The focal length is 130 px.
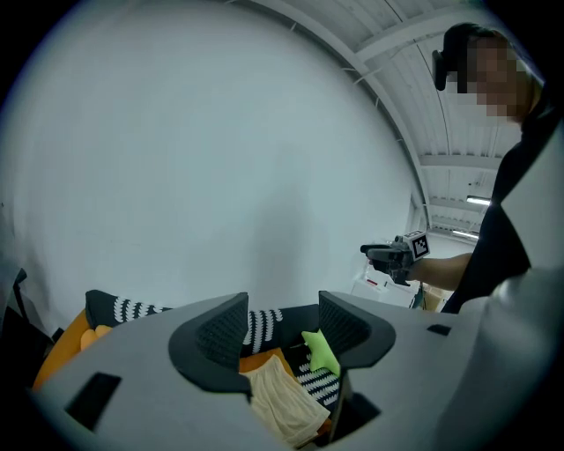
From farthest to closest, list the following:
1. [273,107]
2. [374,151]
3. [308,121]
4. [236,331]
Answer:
[374,151] > [308,121] > [273,107] > [236,331]

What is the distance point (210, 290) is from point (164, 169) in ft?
1.85

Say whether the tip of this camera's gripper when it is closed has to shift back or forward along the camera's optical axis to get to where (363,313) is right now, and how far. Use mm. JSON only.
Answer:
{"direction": "back", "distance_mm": 57}

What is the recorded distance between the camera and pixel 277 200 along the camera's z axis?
0.64 metres

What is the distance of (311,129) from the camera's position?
68.0 centimetres

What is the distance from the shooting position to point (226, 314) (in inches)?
2.60

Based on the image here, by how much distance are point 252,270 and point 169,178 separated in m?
0.55

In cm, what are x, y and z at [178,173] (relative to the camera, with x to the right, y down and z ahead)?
(-41.3, -21.3, 43.1)

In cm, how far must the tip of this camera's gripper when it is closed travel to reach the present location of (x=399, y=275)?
38.7

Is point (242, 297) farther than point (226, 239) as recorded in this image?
No

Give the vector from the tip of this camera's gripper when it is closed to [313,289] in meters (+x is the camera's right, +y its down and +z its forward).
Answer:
(0.208, 0.377, 0.746)

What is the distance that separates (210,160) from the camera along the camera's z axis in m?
0.48

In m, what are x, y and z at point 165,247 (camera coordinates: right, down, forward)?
(-0.483, 0.083, 0.444)

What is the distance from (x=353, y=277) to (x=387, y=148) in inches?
59.80

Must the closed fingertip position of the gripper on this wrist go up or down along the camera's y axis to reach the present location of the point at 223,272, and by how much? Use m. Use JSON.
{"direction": "down", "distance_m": 0.158}

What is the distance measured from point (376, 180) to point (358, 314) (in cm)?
144.2

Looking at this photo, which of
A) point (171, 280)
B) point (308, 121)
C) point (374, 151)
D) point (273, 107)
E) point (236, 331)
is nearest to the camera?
point (236, 331)

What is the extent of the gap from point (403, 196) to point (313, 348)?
2.21 meters

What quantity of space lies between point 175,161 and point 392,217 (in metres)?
2.05

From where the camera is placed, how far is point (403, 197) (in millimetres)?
1550

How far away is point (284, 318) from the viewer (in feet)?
2.32

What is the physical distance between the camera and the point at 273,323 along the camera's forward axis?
0.67m

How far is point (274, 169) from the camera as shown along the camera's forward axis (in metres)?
0.61

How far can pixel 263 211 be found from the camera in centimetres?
61.9

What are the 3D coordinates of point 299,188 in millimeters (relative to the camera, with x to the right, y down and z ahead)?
(92, -210, 692)

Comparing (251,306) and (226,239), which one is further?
(251,306)

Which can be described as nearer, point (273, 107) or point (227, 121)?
point (227, 121)
